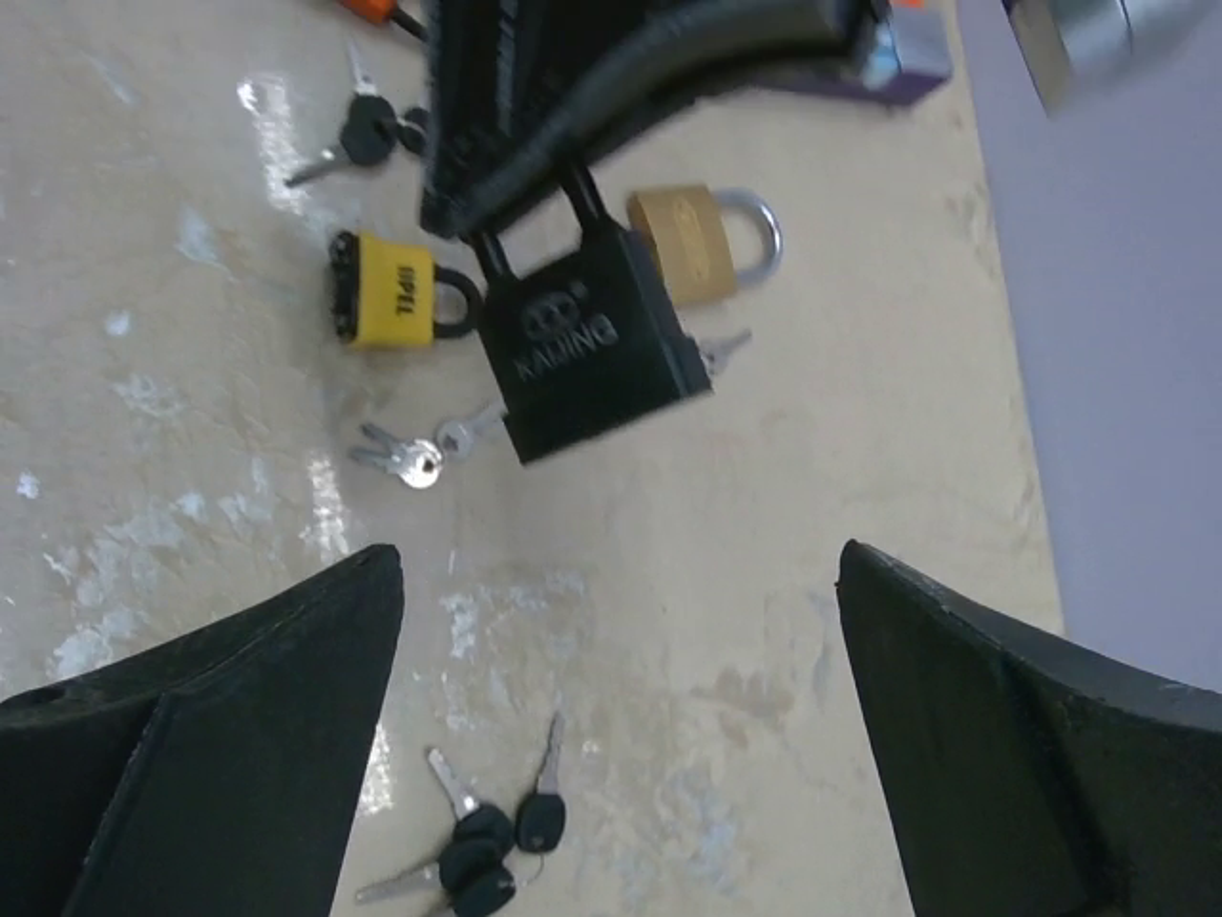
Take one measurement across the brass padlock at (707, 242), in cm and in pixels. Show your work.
Actual span ≈ 6.5 cm
Endpoints: (698, 186), (716, 298)
Span in pixels = √((716 − 698)² + (298 − 186)²) = 113 px
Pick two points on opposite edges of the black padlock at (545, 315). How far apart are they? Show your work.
Actual span ≈ 5.3 cm
Endpoints: (481, 342), (658, 270)
Span in pixels = √((658 − 481)² + (342 − 270)²) = 191 px
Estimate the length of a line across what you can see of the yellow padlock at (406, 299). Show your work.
Actual span ≈ 4.4 cm
Endpoints: (405, 245), (408, 346)
Span in pixels = √((408 − 405)² + (346 − 245)²) = 101 px
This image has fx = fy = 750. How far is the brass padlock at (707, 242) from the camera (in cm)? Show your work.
Distance from the camera = focal length × actual span / span in pixels = 750 × 6.5 / 113 = 43.1 cm
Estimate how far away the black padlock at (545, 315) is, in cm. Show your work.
Distance from the camera = focal length × actual span / span in pixels = 750 × 5.3 / 191 = 20.8 cm
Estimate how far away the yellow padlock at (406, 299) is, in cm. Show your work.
Distance from the camera = focal length × actual span / span in pixels = 750 × 4.4 / 101 = 32.7 cm
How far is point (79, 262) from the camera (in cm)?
29.2
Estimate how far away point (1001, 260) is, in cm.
59.3
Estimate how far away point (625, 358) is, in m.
0.189
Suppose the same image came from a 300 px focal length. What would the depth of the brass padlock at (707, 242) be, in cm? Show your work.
Distance from the camera = focal length × actual span / span in pixels = 300 × 6.5 / 113 = 17.3 cm
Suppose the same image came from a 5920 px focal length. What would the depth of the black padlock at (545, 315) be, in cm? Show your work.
Distance from the camera = focal length × actual span / span in pixels = 5920 × 5.3 / 191 = 164.3 cm
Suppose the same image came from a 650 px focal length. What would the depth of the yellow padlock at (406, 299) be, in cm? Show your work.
Distance from the camera = focal length × actual span / span in pixels = 650 × 4.4 / 101 = 28.3 cm
